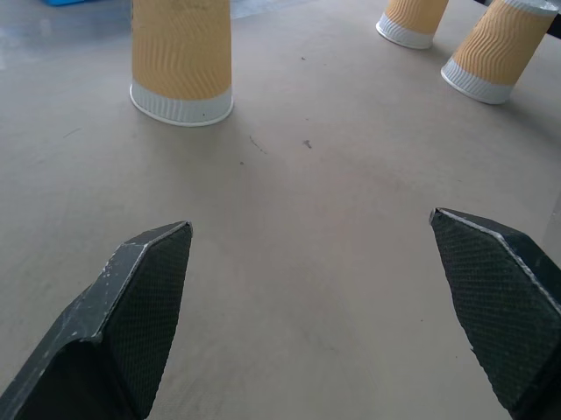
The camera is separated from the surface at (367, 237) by 20 centimetres.
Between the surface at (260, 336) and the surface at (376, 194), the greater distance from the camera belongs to the surface at (376, 194).
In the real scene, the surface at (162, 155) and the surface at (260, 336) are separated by 12 centimetres, point to point.
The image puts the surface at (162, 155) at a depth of 20 centimetres.
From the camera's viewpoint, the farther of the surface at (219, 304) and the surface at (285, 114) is the surface at (285, 114).
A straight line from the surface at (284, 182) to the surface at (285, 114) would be 8 centimetres long.
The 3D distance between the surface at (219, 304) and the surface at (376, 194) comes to 13 centimetres.
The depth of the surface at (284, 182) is 21 centimetres.
